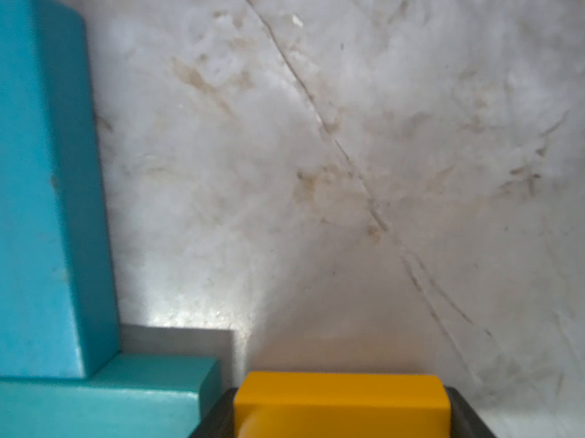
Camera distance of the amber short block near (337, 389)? 3.3 in
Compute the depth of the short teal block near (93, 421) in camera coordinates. 3.7 in
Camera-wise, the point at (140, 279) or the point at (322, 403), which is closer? The point at (322, 403)
